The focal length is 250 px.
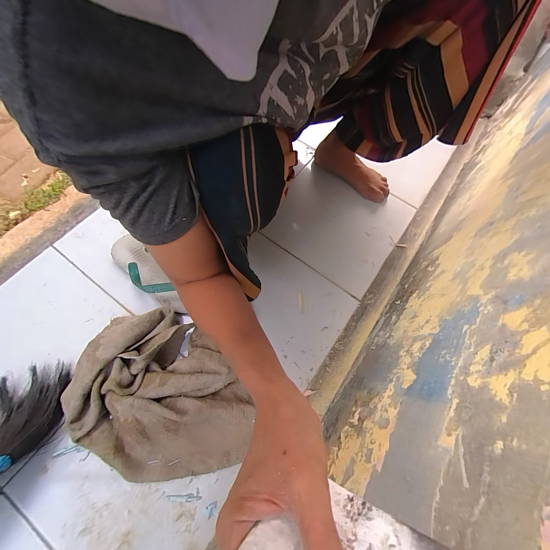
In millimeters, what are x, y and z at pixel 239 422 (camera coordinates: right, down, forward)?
(-59, 245, 416)

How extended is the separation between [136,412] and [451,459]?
0.409 meters

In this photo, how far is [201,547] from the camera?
36.8cm

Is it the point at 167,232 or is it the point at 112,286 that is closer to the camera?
the point at 167,232

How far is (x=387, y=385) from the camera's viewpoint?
1.016ft

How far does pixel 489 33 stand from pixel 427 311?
374 mm

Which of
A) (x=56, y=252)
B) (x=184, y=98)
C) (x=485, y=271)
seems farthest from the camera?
(x=56, y=252)

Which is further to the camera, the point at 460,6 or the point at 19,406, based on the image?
the point at 19,406

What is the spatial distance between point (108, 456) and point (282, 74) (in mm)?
552

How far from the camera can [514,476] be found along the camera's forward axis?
130 mm

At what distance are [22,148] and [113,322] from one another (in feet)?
2.182

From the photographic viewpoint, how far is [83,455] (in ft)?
1.321

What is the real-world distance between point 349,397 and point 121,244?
530 millimetres

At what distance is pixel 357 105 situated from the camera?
18.31 inches

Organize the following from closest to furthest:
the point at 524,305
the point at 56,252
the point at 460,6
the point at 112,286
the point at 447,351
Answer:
the point at 524,305
the point at 447,351
the point at 460,6
the point at 112,286
the point at 56,252

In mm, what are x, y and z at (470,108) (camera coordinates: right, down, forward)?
(315, -269, 404)

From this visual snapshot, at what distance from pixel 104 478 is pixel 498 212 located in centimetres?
69.2

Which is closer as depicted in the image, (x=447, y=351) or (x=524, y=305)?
(x=524, y=305)

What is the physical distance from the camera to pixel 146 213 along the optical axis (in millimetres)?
215

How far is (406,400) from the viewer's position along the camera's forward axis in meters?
0.257

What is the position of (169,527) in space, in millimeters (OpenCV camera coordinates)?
(-158, 378, 375)

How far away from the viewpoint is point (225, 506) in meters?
0.145

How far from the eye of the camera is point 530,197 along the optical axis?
28.9cm
